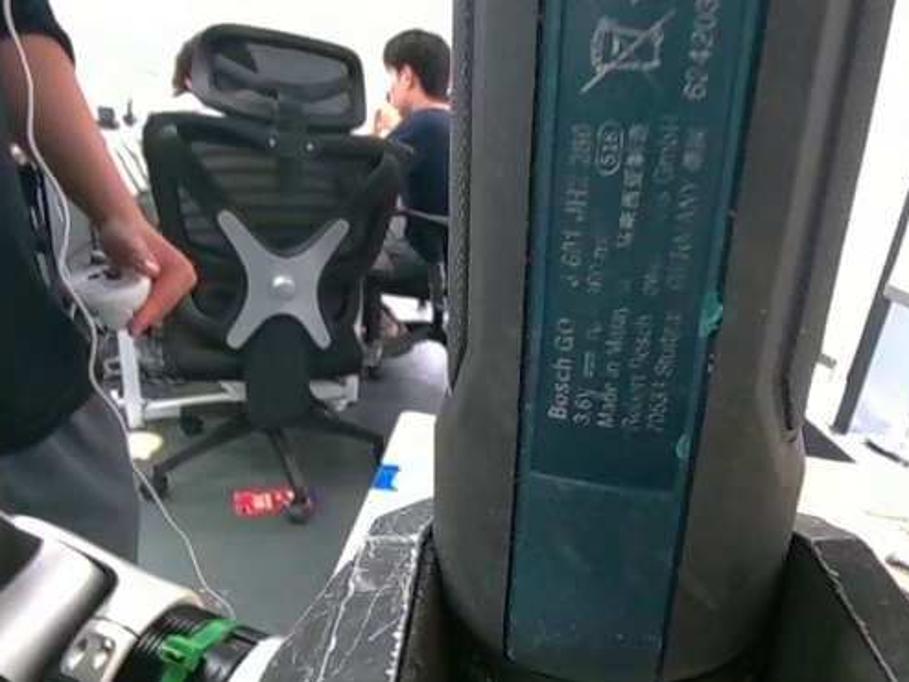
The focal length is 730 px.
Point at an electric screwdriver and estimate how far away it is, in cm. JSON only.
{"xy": [659, 152], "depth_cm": 5.6}
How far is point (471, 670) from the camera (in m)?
0.075
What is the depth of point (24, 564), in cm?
26.4
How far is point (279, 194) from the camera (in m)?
1.345
